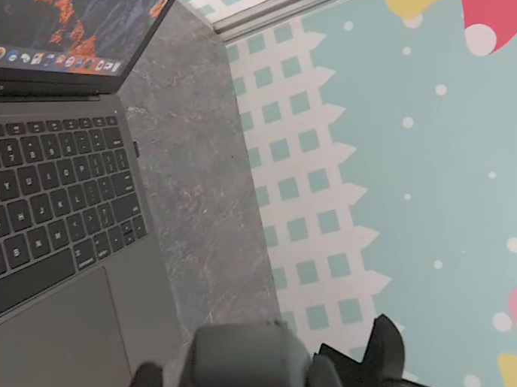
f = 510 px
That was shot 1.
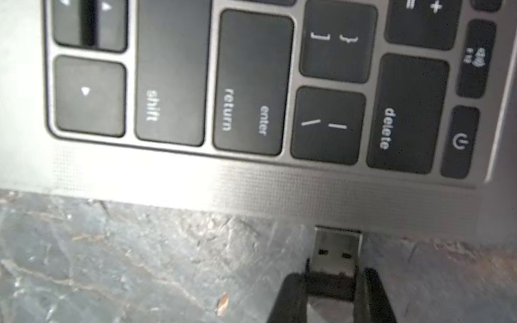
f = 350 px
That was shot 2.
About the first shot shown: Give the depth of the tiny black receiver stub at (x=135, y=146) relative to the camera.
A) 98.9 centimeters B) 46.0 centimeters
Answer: B)
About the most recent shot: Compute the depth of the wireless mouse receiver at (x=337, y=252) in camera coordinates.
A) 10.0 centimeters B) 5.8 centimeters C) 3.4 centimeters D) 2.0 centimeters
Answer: A)
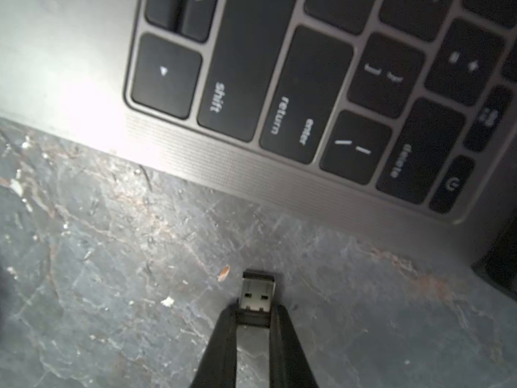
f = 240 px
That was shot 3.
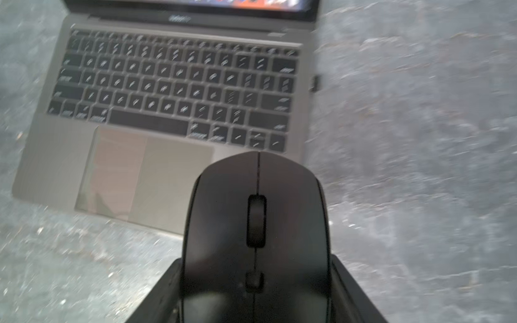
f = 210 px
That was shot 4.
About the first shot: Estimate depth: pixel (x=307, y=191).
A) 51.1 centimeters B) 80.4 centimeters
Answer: B)
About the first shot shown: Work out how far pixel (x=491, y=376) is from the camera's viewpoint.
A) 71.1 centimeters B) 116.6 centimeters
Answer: A)
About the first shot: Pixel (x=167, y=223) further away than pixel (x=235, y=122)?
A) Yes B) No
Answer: B)
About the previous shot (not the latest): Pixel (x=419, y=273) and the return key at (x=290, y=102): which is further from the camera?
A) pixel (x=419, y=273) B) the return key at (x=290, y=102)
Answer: A)
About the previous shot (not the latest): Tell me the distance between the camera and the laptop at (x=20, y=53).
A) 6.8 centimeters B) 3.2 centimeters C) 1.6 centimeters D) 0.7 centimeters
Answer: A)
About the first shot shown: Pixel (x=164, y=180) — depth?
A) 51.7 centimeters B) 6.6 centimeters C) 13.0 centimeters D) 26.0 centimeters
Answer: A)
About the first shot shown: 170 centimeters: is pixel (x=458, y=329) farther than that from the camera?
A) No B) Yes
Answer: A)
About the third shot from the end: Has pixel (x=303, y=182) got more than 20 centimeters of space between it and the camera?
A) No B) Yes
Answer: A)
